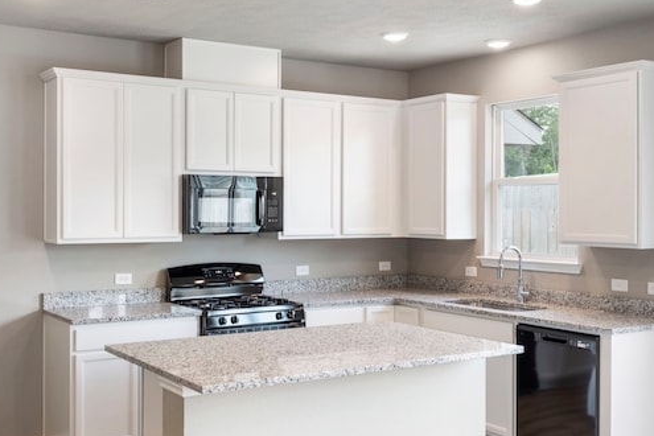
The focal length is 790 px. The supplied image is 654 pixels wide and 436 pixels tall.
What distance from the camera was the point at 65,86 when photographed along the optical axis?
468 centimetres

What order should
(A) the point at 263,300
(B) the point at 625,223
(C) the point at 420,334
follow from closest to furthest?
(C) the point at 420,334 → (B) the point at 625,223 → (A) the point at 263,300

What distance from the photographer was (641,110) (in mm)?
4353

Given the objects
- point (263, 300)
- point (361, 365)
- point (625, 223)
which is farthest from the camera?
point (263, 300)

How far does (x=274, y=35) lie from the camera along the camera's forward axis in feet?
16.6

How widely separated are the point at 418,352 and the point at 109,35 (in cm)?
309

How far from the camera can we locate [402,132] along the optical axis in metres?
6.04

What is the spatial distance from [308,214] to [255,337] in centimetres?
212

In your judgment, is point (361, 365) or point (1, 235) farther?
point (1, 235)

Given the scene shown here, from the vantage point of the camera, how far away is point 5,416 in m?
4.85

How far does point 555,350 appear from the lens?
14.7ft

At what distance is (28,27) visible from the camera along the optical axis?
15.9 feet

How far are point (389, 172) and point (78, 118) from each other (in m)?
2.36

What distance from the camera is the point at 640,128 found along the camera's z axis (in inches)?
171

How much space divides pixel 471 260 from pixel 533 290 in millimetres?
650

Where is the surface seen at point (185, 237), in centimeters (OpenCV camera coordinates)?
(-98, 13, 544)

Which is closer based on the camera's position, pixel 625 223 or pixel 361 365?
pixel 361 365

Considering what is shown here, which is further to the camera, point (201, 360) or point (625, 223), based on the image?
point (625, 223)

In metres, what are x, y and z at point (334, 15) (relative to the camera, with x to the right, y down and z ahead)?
(0.05, -1.18, 4.57)

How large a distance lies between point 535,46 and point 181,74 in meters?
2.39

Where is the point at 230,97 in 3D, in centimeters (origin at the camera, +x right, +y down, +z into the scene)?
(-64, -81, 523)

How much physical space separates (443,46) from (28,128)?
2.81 metres

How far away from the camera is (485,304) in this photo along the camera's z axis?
5.40 metres
